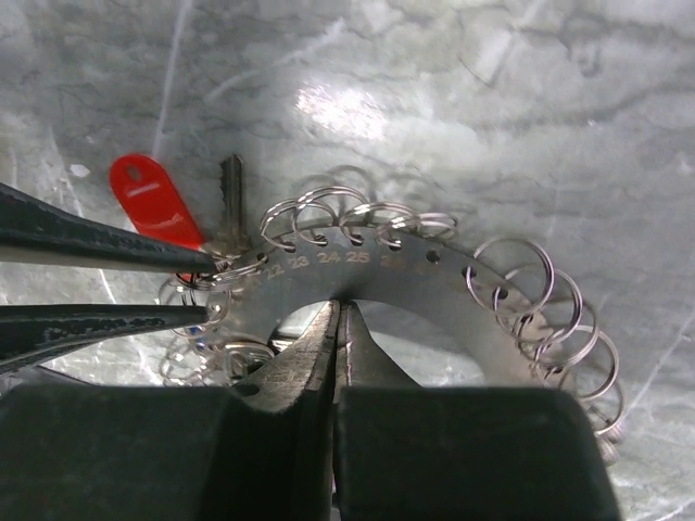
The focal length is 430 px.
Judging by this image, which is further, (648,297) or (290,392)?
(648,297)

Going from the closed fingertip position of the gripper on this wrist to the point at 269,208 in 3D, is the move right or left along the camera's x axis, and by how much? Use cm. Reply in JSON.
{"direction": "left", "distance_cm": 2.2}

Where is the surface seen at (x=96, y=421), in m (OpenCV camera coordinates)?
(-0.020, 0.013, 0.033)

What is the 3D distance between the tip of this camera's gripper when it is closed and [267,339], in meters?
0.035

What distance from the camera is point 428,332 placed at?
5.75 inches

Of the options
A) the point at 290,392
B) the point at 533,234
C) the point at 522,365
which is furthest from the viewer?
the point at 522,365

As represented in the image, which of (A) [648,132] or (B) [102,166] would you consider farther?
(B) [102,166]

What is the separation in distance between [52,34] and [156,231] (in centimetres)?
6.5

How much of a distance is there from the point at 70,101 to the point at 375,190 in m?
0.103

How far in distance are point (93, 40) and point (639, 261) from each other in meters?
0.164

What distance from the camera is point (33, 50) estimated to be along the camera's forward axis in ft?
0.424

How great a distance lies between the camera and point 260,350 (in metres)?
0.168

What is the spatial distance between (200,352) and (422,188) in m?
0.122

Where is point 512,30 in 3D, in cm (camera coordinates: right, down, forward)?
(3.5, -5.0, 9.3)

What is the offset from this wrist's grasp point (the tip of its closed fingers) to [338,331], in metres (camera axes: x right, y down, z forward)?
(0.001, 0.001, -0.034)

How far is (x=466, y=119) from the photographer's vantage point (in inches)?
4.17

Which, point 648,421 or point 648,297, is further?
point 648,421

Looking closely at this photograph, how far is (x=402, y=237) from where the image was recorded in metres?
0.127

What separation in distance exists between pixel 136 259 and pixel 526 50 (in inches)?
4.19

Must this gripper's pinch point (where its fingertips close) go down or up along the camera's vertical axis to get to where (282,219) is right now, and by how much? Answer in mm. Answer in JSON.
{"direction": "up", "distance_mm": 31}

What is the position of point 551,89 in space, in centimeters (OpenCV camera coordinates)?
(4.5, -3.9, 9.7)

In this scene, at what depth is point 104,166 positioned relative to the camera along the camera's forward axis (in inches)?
5.75

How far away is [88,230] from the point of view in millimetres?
99

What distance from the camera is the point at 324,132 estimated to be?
0.387 ft

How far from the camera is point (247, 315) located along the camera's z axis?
0.530ft

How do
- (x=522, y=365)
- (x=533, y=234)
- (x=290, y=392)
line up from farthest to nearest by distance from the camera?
1. (x=522, y=365)
2. (x=533, y=234)
3. (x=290, y=392)

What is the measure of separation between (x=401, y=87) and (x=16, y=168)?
14.8 centimetres
